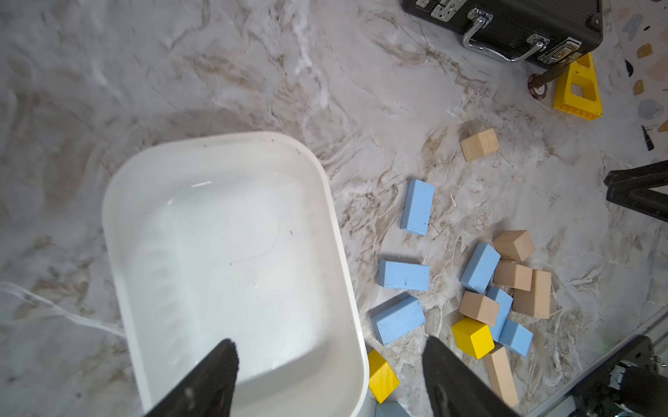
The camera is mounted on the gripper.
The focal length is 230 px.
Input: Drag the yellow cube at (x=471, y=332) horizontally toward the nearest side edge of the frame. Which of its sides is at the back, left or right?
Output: left
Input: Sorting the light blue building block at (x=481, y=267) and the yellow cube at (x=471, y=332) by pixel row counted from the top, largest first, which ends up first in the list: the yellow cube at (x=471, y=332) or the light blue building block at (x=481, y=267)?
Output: the yellow cube
